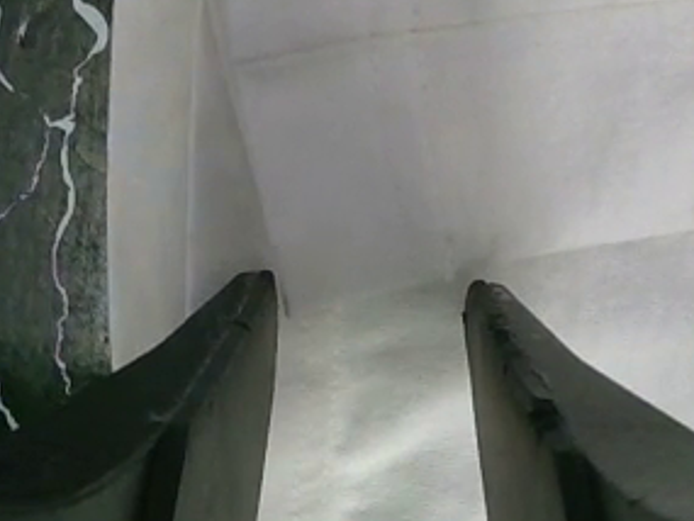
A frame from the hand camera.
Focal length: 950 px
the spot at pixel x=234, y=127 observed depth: 148 mm
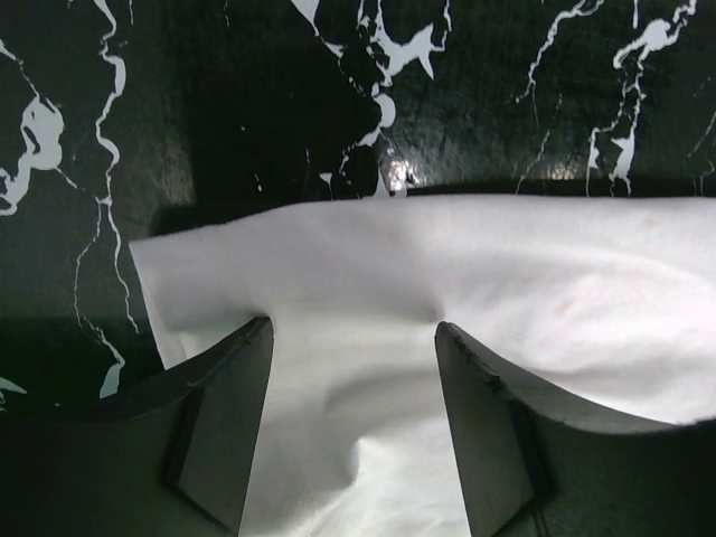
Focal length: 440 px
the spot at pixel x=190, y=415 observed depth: 78 mm
